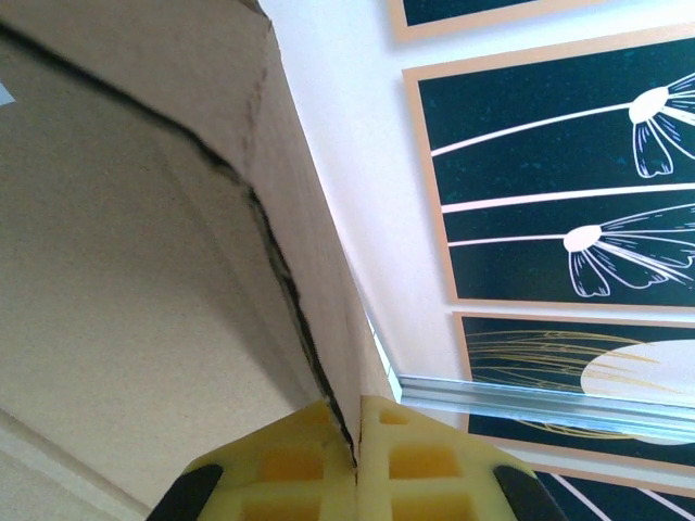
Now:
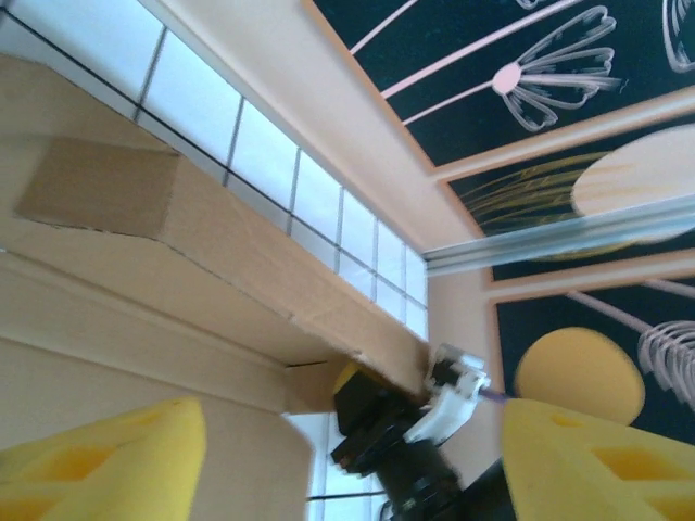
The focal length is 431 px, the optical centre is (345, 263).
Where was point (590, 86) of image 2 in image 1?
[659, 275]
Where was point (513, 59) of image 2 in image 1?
[598, 221]
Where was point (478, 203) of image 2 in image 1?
[482, 347]
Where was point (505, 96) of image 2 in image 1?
[570, 254]
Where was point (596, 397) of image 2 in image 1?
out of view
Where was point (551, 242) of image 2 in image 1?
[540, 408]
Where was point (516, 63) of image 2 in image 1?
[599, 227]
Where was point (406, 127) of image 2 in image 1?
[449, 249]
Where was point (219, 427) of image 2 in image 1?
out of view
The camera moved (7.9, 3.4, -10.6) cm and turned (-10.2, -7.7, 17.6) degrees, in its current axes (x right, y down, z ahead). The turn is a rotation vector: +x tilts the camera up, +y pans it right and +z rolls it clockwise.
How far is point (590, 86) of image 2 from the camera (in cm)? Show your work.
Match in image 1: (659, 275)
Lens distortion: small
Without the rotation = (659, 275) rotated by (10.2, 7.7, -17.6) degrees = (744, 75)
Disparity in x = 744 − 590 = 154 px
Pixels from centre = 744 − 345 = 399 px
Depth = (focal length × move right − pixels from centre × move ahead) / disparity = (431 × 7.9 − 399 × (-10.6)) / 154 = (3404.9 − (-4229.4)) / 154 = 7634.3 / 154 = 49.6 cm
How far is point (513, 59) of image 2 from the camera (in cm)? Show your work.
Match in image 1: (598, 221)
Lens distortion: small
Without the rotation = (598, 221) rotated by (10.2, 7.7, -17.6) degrees = (657, 37)
Disparity in x = 657 − 513 = 144 px
Pixels from centre = 657 − 345 = 312 px
Depth = (focal length × move right − pixels from centre × move ahead) / disparity = (431 × 7.9 − 312 × (-10.6)) / 144 = (3404.9 − (-3307.2)) / 144 = 6712.1 / 144 = 46.6 cm
